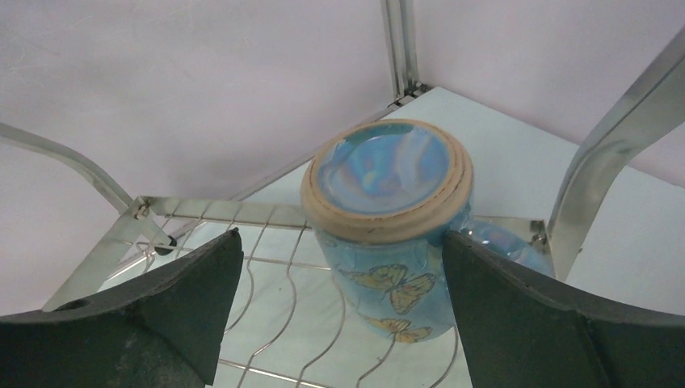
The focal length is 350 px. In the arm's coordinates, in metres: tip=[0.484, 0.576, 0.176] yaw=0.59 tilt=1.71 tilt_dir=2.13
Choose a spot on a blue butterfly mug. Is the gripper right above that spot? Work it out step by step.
Blue butterfly mug: pixel (386, 190)
Going straight down, the gripper lands at: (349, 256)
Gap right in the picture ≈ 0.021 m
Gap up in the picture ≈ 0.022 m
Picture right, in the arm's axes = (cos(yaw), sin(yaw)) = (cos(0.59), sin(0.59)) = (0.831, 0.556)
Picture up, in the arm's axes = (-sin(yaw), cos(yaw)) = (-0.556, 0.831)
Move = gap right × picture right + gap up × picture up = 0.021 × (0.831, 0.556) + 0.022 × (-0.556, 0.831) = (0.005, 0.030) m
Goal = tip + move = (0.484, 0.576) + (0.005, 0.030) = (0.489, 0.606) m
Distance to move = √(0.005² + 0.030²) = 0.030 m
Lined up (within 0.02 m)? 0.030 ≥ 0.02, so no
